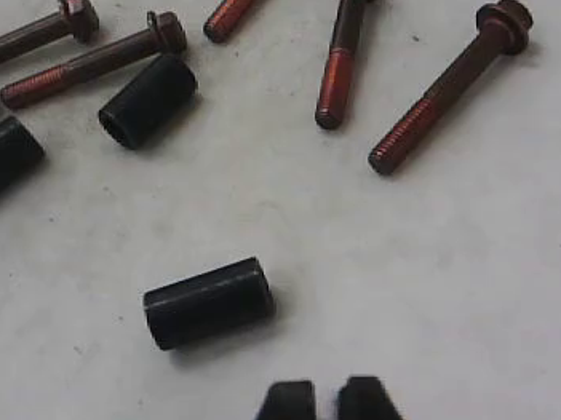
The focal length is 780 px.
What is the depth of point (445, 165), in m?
0.253
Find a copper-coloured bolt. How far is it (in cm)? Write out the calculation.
Location: (165, 37)
Edges: (2, 88), (181, 27)
Size in the image = √((181 - 2)² + (88 - 27)²) = 189 px
Actual size ≈ 7.5 cm
Depth = focal length · actual size / size in the image = 780 · 7.5 / 189 = 31.0 cm
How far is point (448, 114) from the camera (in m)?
0.265
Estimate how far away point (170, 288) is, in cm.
22.6
